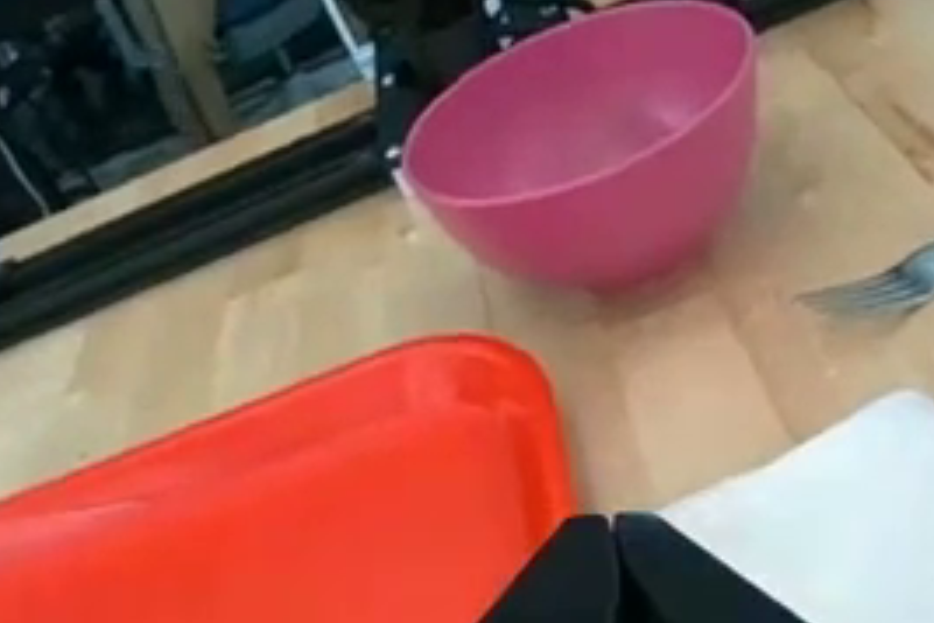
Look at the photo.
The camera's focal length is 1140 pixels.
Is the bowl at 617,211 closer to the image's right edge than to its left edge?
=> Yes
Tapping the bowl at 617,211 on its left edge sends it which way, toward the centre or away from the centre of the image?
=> Away from the centre
